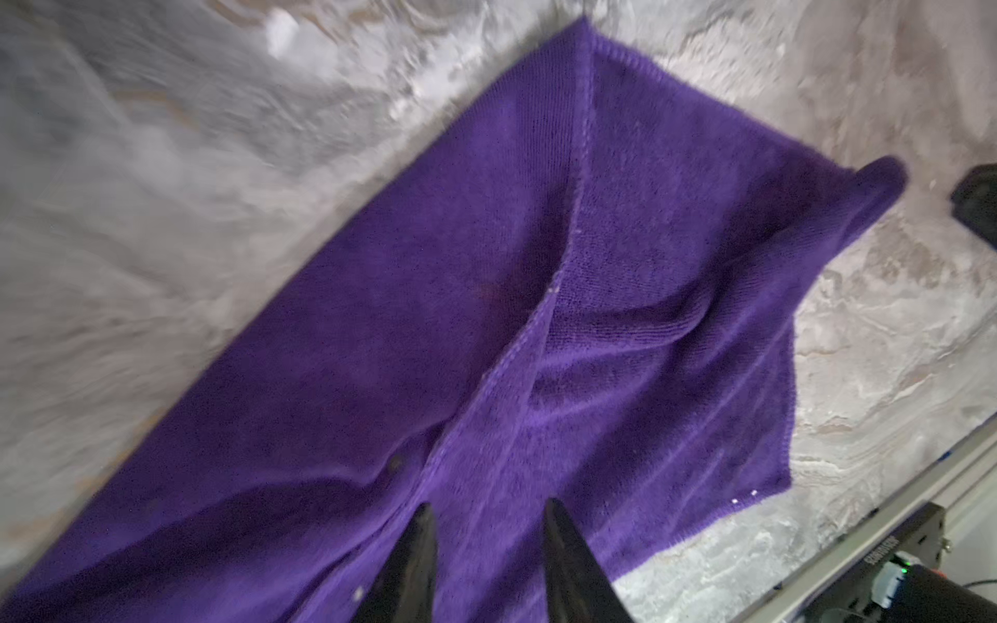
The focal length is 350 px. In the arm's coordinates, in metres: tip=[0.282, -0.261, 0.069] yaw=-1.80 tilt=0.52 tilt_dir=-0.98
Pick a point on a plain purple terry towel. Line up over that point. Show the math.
Plain purple terry towel: at (531, 338)
Where the gripper would land: (446, 456)
Error right in the image: about 0.031 m
Error up in the image: about 0.041 m
Image right, in the arm's axes = (cos(yaw), sin(yaw)) = (cos(-1.80), sin(-1.80)) = (-0.227, -0.974)
Image up, in the arm's axes = (-sin(yaw), cos(yaw)) = (0.974, -0.227)
Move = error right * image right + error up * image up = 0.031 * (-0.227, -0.974) + 0.041 * (0.974, -0.227) = (0.033, -0.040) m
Target = tip + move = (0.282, -0.261) + (0.033, -0.040) = (0.315, -0.301) m
Length of the move = sqrt(0.033^2 + (-0.040)^2) = 0.052 m
Lined up before moving (within 0.02 m)? 0.052 >= 0.02, so no
